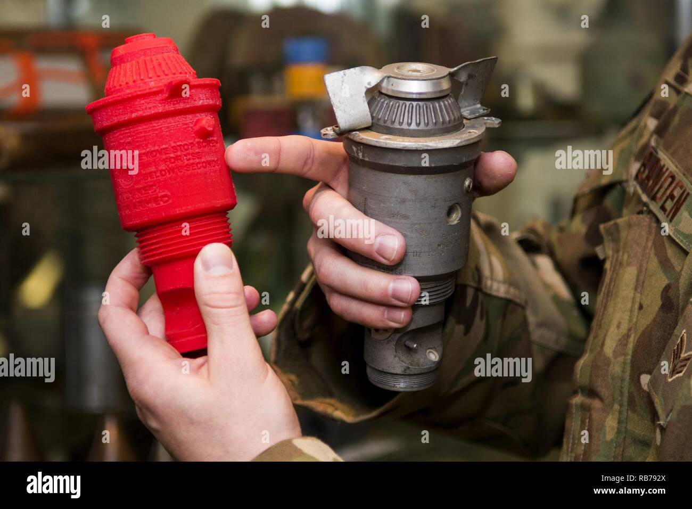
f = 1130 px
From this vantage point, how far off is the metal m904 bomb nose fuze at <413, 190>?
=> 652 millimetres
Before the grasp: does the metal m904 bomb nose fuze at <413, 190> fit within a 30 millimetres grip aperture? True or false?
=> False
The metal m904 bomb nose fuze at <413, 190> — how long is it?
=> 190 millimetres
